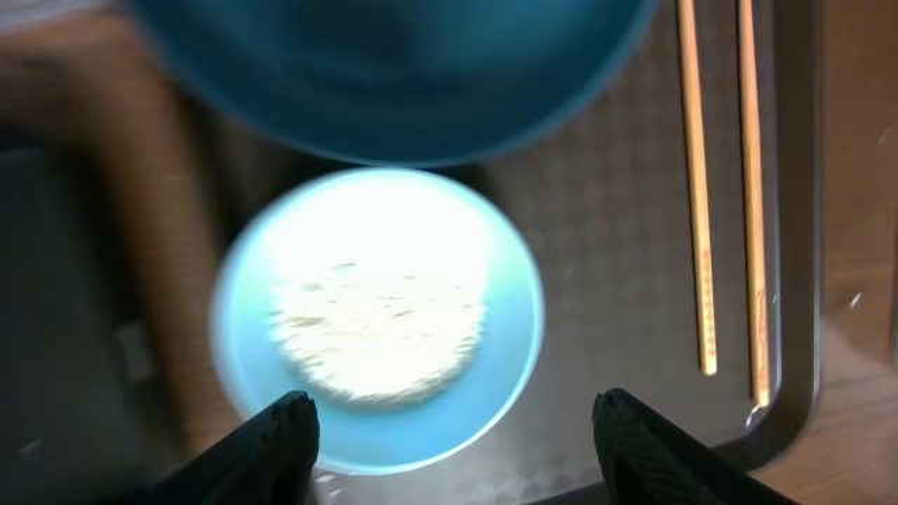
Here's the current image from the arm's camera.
As shown by the wrist cam, the gripper reaches the blue plate at <410, 83> in aim by moving up.
Measured along the approach axis, the fingertips are short of the black tray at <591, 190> by 5.8 inches.
In the gripper's forward direction, the gap from the tips to the blue plate at <410, 83> measures 5.5 inches.
The straight-line distance between the gripper tips and the bowl at <385, 218> is 4.4 inches.
The horizontal offset in the image from the tool tip to the black tray is 2.8 inches right.
The blue plate at <410, 83> lies to the gripper's left.
